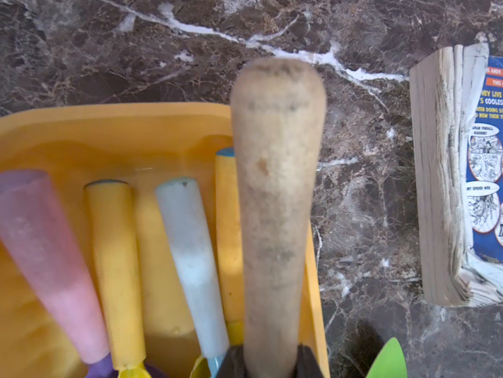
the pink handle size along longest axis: 98 mm
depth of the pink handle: 119 mm
